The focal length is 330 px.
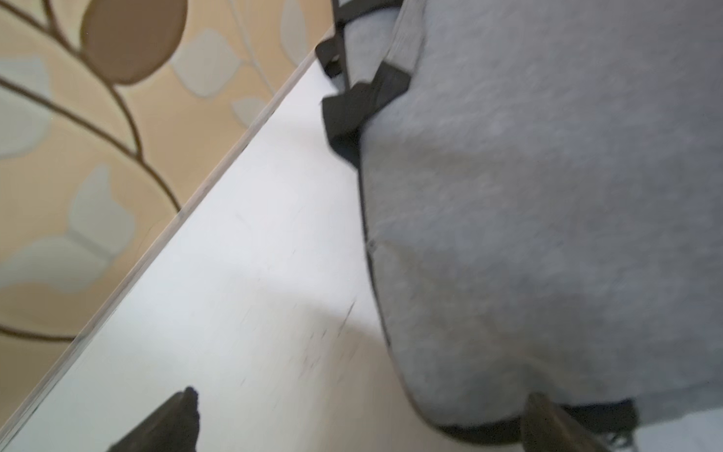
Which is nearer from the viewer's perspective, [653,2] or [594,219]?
[594,219]

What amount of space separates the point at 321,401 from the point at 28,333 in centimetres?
22.0

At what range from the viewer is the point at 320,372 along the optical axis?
163 millimetres

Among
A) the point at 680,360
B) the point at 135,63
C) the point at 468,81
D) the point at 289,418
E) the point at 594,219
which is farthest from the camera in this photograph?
the point at 135,63

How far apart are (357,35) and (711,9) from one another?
207 mm

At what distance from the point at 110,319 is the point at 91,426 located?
0.06m

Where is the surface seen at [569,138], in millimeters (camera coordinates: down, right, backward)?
(-37, 92, -146)

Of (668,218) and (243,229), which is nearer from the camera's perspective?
(668,218)

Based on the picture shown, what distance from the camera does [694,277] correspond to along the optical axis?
0.365 feet

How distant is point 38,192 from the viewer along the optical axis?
8.32 inches

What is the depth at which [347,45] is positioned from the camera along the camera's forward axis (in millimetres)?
264

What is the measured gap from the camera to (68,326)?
0.24m

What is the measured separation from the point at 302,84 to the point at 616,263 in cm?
29.4

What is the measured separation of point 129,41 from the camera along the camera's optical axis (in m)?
0.23

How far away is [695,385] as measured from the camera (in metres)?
0.11

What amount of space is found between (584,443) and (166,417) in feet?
0.32

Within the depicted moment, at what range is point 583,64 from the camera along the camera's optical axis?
0.540 feet

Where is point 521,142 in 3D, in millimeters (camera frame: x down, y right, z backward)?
(-36, 74, -152)

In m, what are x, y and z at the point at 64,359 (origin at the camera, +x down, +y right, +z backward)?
(0.085, -0.204, -0.223)

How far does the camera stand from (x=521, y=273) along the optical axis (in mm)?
125

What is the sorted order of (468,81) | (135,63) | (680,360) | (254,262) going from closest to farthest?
(680,360)
(468,81)
(254,262)
(135,63)

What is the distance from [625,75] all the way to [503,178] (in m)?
0.08

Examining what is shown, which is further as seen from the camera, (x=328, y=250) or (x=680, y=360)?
(x=328, y=250)
